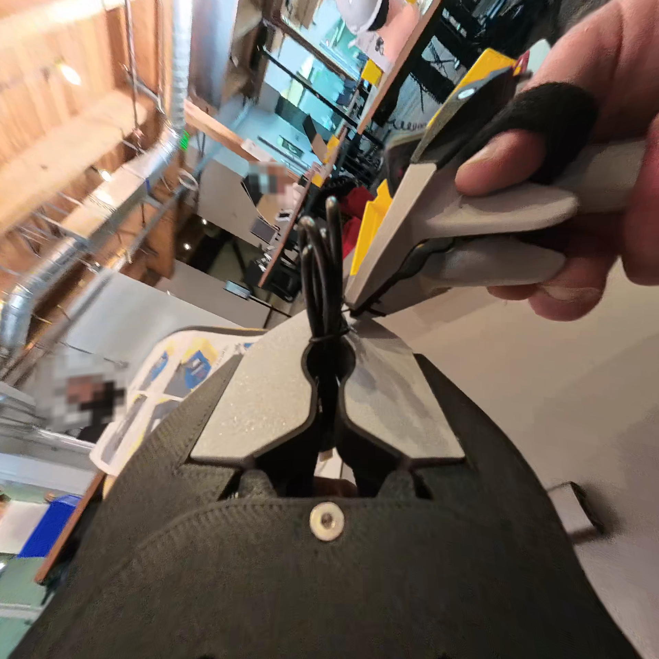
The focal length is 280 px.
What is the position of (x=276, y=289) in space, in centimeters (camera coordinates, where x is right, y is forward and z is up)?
(-60.9, 319.4, 45.8)

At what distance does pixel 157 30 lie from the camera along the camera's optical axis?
10.542 feet

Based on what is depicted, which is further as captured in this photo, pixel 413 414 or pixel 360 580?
pixel 413 414

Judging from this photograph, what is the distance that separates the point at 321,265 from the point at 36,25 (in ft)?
12.137

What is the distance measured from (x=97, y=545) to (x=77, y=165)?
4307 mm

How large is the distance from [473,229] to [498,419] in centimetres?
22.5

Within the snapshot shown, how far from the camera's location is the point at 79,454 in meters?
3.468

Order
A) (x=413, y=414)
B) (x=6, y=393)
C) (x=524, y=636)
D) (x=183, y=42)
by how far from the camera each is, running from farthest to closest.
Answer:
(x=183, y=42)
(x=6, y=393)
(x=413, y=414)
(x=524, y=636)

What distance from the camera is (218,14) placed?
127.61 inches

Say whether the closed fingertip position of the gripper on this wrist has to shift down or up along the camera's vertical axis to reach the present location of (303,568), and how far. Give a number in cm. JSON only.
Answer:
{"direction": "down", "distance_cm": 4.8}

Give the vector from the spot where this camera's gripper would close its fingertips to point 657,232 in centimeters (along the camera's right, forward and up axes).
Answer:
(10.6, -5.3, 2.1)

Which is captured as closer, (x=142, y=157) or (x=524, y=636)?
(x=524, y=636)

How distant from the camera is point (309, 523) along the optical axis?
49 mm

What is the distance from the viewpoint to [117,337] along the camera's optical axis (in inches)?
165.07

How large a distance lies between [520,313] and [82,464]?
4810mm

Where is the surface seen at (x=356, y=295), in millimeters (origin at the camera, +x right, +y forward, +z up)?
(10, 102, 13)

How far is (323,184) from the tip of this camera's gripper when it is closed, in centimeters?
336.7

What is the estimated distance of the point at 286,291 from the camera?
3.195m

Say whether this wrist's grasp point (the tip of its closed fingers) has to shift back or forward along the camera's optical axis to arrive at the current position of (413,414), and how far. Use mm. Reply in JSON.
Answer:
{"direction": "back", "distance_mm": 70}

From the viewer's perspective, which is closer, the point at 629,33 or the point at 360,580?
the point at 360,580

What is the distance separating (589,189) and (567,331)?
0.183 metres

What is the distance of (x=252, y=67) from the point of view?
3.153 meters

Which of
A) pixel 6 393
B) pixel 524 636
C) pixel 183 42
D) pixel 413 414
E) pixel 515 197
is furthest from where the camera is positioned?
pixel 183 42

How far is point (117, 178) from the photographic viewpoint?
11.135ft

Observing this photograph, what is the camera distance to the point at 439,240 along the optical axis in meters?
0.133

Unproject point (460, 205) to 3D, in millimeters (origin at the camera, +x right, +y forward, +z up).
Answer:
(48, 102, 46)

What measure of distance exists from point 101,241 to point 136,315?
1.502 metres
